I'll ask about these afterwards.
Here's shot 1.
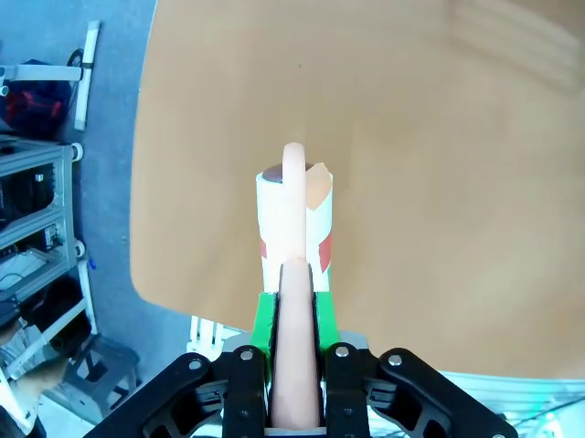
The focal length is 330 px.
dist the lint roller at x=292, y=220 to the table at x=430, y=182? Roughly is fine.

230 mm

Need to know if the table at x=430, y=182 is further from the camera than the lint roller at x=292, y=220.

Yes

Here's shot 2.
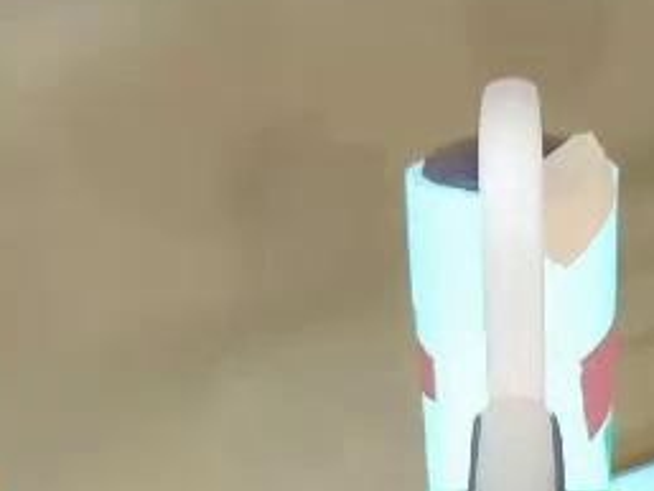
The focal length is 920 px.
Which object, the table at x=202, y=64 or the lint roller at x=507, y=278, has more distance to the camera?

The table

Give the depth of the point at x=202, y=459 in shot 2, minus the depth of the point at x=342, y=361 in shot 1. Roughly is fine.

287 mm

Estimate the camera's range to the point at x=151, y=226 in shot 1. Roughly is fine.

404 mm

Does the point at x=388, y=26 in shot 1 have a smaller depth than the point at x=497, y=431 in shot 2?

No

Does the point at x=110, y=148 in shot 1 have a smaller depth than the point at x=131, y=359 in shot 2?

No

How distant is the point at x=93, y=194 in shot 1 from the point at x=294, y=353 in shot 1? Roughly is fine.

1491 mm

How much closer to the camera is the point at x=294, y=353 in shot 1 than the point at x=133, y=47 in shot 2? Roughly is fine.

212 mm

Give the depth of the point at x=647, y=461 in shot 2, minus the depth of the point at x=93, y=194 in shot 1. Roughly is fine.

-948 mm

